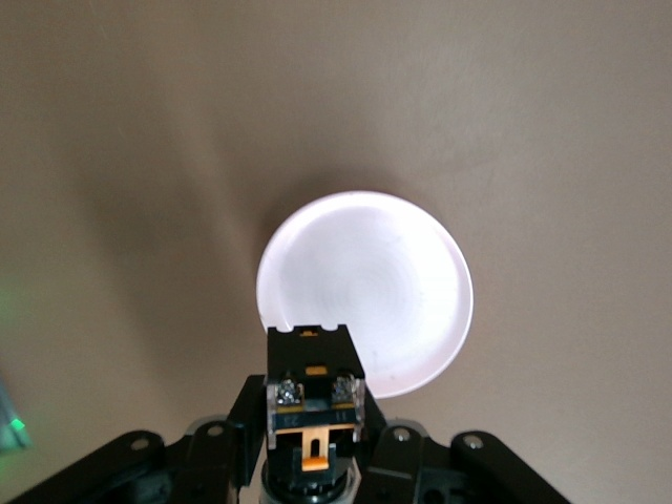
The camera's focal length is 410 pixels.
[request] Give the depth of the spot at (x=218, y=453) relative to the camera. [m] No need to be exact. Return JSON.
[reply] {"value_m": 0.11}
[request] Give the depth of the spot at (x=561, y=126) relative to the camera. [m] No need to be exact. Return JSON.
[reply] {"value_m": 0.31}
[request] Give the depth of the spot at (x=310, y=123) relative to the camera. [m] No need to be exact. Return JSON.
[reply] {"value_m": 0.34}
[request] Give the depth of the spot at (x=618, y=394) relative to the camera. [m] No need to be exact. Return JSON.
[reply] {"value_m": 0.35}
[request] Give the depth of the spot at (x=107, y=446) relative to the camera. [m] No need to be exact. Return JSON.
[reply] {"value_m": 0.11}
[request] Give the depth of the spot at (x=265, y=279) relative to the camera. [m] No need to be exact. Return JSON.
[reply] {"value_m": 0.36}
